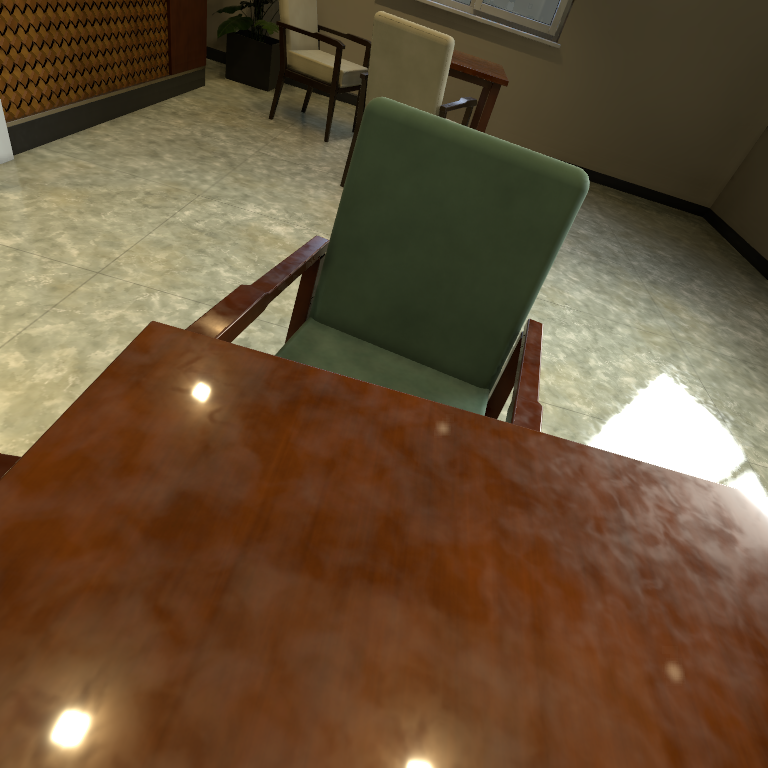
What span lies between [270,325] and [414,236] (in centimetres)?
101.4

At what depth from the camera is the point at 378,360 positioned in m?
1.07

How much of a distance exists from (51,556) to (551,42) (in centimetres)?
535.3

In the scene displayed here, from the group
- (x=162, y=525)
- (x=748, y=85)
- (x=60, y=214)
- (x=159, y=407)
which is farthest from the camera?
(x=748, y=85)

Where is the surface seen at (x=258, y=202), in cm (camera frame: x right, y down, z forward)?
(-68.7, -99.3, 266.4)

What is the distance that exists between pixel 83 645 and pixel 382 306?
33.47 inches

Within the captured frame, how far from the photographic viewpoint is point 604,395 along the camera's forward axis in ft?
6.90

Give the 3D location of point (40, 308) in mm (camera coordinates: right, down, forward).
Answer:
(-1151, -253, 1632)

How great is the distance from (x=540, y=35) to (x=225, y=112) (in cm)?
293.4

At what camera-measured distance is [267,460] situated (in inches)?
18.38

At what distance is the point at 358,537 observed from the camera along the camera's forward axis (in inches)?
16.93

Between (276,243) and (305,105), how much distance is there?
2.48m

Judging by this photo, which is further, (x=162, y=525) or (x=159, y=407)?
(x=159, y=407)

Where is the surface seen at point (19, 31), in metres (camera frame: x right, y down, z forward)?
(-1.658, -1.604, 2.215)

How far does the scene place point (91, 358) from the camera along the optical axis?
1525 millimetres

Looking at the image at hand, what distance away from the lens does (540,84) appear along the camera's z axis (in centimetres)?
457.4

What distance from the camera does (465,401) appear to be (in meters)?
1.04

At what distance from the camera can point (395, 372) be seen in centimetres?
105.8

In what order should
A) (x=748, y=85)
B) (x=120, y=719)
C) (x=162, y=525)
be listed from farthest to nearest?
(x=748, y=85), (x=162, y=525), (x=120, y=719)

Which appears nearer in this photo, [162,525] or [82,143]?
[162,525]

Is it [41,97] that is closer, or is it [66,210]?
[66,210]

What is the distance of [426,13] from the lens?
14.295 feet

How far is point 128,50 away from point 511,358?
3342mm
